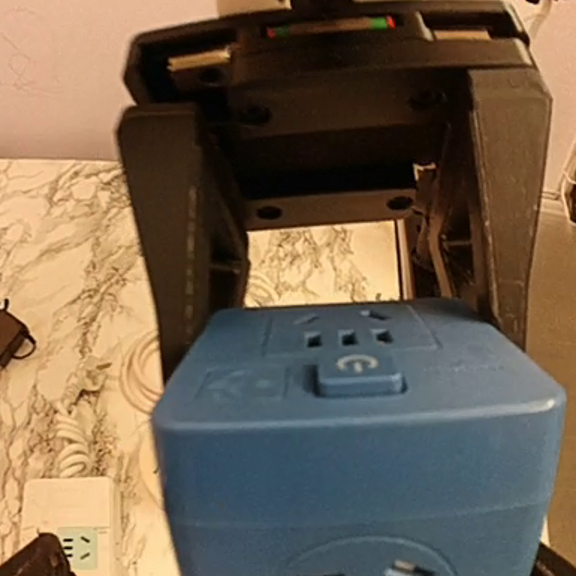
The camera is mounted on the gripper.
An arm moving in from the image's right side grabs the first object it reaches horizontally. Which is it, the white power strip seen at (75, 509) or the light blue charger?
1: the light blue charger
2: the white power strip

1

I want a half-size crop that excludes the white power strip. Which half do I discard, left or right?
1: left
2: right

1

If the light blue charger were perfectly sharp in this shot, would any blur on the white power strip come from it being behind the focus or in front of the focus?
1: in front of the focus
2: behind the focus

2

